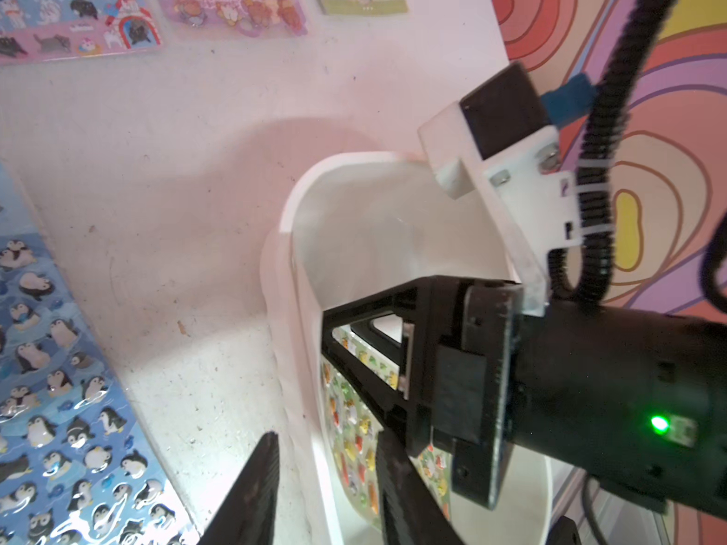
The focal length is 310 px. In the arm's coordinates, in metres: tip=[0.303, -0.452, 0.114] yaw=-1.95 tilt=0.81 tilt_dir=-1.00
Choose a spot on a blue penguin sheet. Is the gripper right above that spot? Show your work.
Blue penguin sheet: pixel (19, 467)
Spot straight below the gripper: (237, 395)
Offset right in the picture ≈ -0.088 m
Offset up in the picture ≈ -0.019 m
Picture right, in the arm's axes = (cos(yaw), sin(yaw)) = (cos(-1.95), sin(-1.95)) = (-0.370, -0.929)
Picture up, in the arm's axes = (-sin(yaw), cos(yaw)) = (0.929, -0.370)
Move = offset right × picture right + offset up × picture up = -0.088 × (-0.370, -0.929) + (-0.019) × (0.929, -0.370) = (0.015, 0.089) m
Target = tip + move = (0.303, -0.452) + (0.015, 0.089) = (0.318, -0.363) m
Length of the move = √(0.015² + 0.089²) = 0.090 m
Lined up (within 0.02 m)? 0.090 ≥ 0.02, so no
